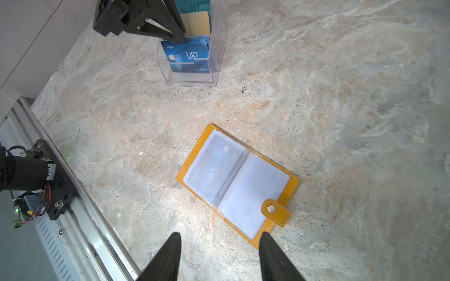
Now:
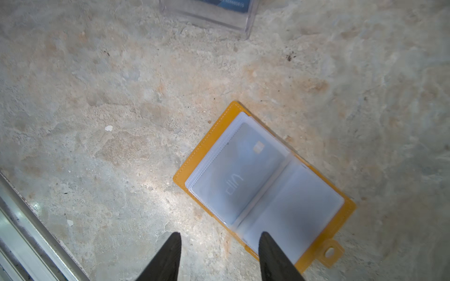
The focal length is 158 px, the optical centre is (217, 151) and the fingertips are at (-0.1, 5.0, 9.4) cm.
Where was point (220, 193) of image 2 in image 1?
[204, 182]
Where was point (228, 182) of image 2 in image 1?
[208, 175]
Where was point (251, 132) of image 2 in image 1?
[220, 140]
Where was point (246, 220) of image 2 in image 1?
[222, 199]
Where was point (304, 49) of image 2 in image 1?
[251, 84]
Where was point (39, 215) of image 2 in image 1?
[103, 212]
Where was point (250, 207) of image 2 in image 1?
[224, 189]
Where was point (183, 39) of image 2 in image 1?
[179, 95]
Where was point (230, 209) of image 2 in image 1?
[210, 192]
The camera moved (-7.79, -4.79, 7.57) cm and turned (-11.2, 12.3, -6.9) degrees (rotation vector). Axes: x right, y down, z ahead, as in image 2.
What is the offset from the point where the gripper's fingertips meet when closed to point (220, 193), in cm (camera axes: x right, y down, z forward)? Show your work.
In image 1: (204, 182)
Lens distortion: small
With the camera's turn undone = (204, 182) rotated by (11.2, -12.3, 6.9) degrees = (167, 147)
Disparity in x = 167 - 220 = -53 px
Pixels from centre = 167 - 217 = -50 px
Depth = (focal length × move right - pixels from centre × move ahead) / disparity = (158 × (-7.79) - (-50) × 7.57) / (-53) = (-1230.82 - (-378.5)) / (-53) = -852.32 / (-53) = 16.1 cm
Right of the camera ≈ 0.3 cm
Down from the camera ≈ 4.0 cm
From the fingertips = (right, down, depth) - fingertips = (0.3, 4.0, 16.1) - (-0.1, 5.0, 9.4) = (0.4, -1.0, 6.7) cm
Between the fingers? no
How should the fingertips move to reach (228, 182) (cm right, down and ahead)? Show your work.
In image 1: (208, 175)
Lens distortion: small
With the camera's turn undone = (208, 175) rotated by (11.2, -12.3, 6.9) degrees = (172, 141)
Disparity in x = 172 - 228 = -56 px
Pixels from centre = 172 - 217 = -45 px
Depth = (focal length × move right - pixels from centre × move ahead) / disparity = (158 × (-7.79) - (-45) × 7.57) / (-56) = (-1230.82 - (-340.65)) / (-56) = -890.17 / (-56) = 15.9 cm
Right of the camera ≈ 1.2 cm
Down from the camera ≈ 3.0 cm
From the fingertips = (right, down, depth) - fingertips = (1.2, 3.0, 15.9) - (-0.1, 5.0, 9.4) = (1.3, -2.0, 6.5) cm
Between the fingers? no
